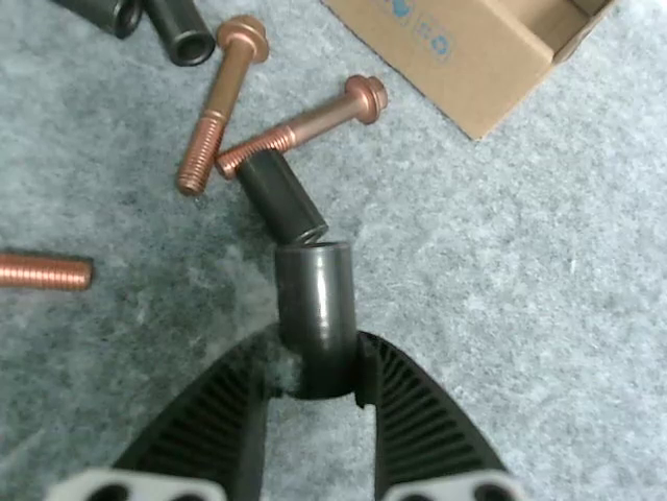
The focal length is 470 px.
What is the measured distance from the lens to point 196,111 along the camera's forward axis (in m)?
0.172

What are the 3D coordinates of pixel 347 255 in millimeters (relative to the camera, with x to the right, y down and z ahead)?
(1, 1, 119)

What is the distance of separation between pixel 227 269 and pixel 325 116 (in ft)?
0.230

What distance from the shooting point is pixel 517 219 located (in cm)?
20.6

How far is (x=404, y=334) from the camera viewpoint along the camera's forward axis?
0.167 metres

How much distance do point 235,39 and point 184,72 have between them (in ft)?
0.074

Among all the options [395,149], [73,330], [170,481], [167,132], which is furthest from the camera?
[395,149]

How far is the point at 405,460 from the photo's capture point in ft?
0.270

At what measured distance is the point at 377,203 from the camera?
0.184 meters

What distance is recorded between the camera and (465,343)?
0.570ft

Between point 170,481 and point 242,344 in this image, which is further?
point 242,344

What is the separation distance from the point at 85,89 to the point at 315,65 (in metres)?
0.088

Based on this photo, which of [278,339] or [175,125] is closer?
[278,339]

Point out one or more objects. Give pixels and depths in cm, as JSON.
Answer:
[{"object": "loose bolts", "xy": [222, 98], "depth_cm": 16.8}, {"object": "black sleeve", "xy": [316, 304], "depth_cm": 11.3}]

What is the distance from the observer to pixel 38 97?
0.507 ft

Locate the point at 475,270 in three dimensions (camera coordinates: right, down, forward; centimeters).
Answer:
(5.2, 0.8, 18.8)

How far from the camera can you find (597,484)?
6.73 inches
